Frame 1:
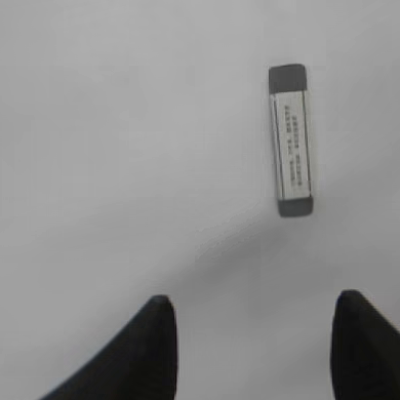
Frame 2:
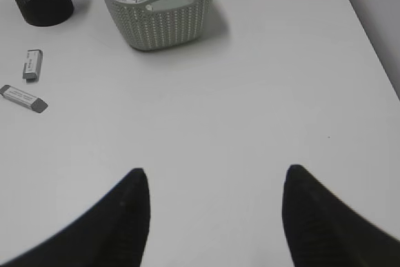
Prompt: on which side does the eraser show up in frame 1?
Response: right

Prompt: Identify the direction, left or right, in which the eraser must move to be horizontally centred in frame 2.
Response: right

